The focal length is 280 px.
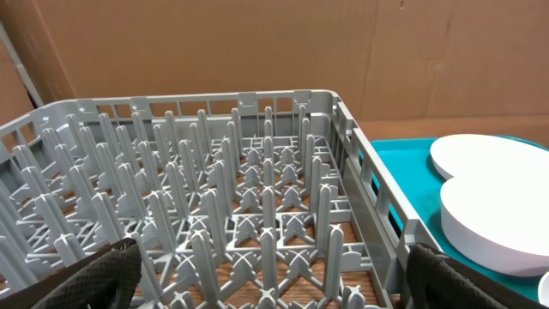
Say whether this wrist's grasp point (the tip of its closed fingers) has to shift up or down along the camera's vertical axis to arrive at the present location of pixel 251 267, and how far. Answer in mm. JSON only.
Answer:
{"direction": "down", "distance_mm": 69}

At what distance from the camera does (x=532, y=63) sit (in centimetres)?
55.8

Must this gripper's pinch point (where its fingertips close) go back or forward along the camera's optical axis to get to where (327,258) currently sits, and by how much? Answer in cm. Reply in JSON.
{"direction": "forward", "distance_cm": 13.1}

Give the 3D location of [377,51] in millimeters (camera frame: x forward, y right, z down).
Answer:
(545, 202, -204)

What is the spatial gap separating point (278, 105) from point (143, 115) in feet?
0.783

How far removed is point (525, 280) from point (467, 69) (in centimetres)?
45.0

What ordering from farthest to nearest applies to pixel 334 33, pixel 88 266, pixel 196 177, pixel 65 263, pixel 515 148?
pixel 334 33 → pixel 515 148 → pixel 196 177 → pixel 65 263 → pixel 88 266

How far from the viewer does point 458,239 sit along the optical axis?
0.928 ft

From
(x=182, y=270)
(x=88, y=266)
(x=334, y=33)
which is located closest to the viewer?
(x=88, y=266)

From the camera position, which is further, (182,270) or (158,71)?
(158,71)

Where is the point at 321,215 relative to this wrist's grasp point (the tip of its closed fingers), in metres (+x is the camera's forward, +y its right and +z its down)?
(0.177, 0.046, 0.026)

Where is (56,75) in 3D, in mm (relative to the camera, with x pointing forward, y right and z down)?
(605, -480, -174)

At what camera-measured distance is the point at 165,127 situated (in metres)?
0.484

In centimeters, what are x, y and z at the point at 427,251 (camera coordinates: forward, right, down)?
(8.5, 4.7, 3.0)

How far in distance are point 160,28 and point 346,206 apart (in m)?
0.479

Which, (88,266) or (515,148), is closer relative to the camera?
(88,266)

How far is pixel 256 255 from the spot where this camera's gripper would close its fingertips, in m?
0.183

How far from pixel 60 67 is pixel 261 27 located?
17.50 inches

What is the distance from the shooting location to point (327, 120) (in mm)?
474

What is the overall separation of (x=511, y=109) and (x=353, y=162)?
0.527 meters

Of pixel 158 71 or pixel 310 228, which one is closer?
pixel 310 228

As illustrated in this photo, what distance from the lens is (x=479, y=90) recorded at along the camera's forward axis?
0.588 m

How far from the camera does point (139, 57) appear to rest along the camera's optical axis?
57.2 cm

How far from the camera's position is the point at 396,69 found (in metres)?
0.564

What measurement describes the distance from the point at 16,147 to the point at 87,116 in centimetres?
14.1

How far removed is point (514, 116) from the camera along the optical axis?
61.1 cm

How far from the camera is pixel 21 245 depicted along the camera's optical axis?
0.918 ft
